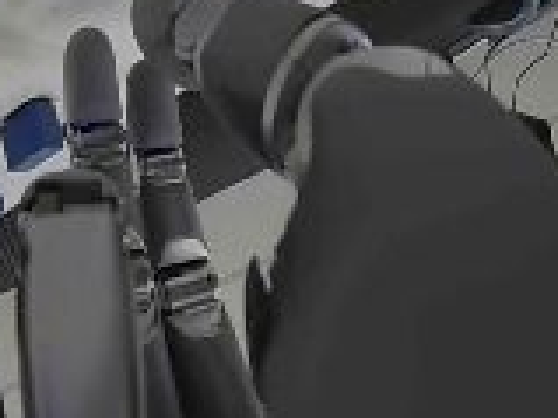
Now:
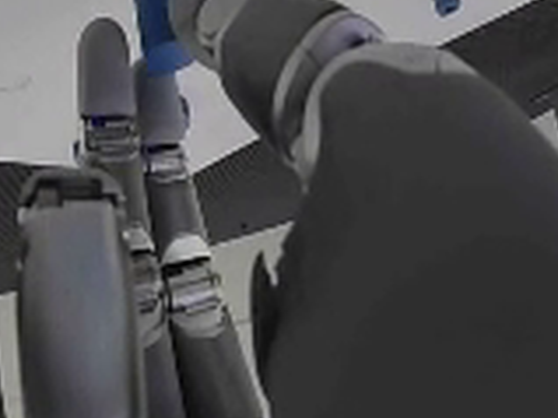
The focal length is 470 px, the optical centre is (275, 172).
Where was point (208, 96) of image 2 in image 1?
out of view
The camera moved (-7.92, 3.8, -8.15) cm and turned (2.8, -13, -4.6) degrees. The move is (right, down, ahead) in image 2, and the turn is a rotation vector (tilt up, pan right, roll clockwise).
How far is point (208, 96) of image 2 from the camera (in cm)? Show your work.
In image 1: out of view, so can't triangulate
Depth by eye ≈ 30.0 cm
